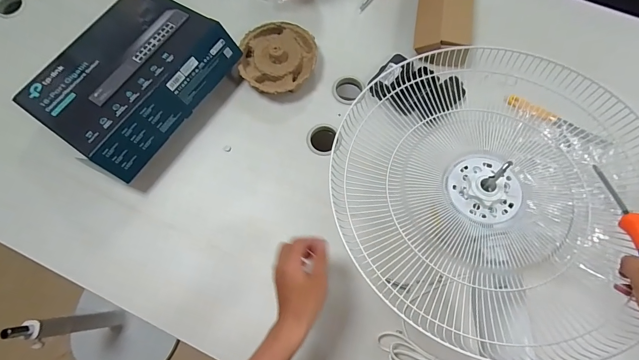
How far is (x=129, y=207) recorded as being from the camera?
66.6 cm

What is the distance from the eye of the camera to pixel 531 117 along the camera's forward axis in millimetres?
634

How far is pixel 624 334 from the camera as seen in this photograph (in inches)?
15.05

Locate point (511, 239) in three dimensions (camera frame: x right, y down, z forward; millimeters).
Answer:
(272, 84, 479)

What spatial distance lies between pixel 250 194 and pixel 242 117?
0.157 metres

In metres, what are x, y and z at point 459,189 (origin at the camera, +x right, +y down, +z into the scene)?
(0.204, 0.014, 0.494)

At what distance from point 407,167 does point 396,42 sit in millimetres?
365

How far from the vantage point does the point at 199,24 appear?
62.5 centimetres

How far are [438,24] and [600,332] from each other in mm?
564

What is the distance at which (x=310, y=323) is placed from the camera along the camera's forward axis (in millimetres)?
434

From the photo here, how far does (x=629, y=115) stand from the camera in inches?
18.72

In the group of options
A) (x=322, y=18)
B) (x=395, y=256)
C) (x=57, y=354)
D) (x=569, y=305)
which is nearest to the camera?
(x=395, y=256)

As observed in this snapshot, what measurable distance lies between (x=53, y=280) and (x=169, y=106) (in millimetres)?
1143

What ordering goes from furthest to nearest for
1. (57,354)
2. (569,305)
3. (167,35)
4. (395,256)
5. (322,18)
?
(57,354)
(322,18)
(167,35)
(569,305)
(395,256)

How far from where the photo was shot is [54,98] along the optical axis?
60.5 cm

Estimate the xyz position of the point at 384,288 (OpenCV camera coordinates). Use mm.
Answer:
(82, 138, 429)

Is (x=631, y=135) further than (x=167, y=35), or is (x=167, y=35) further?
(x=167, y=35)

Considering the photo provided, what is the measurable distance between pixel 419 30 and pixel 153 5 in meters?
0.524

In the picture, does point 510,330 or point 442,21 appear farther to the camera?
point 442,21

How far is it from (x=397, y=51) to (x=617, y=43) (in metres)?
0.483

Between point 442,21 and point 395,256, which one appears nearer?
point 395,256

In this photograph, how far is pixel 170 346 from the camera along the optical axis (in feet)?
4.195

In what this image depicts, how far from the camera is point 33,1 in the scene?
0.780 meters
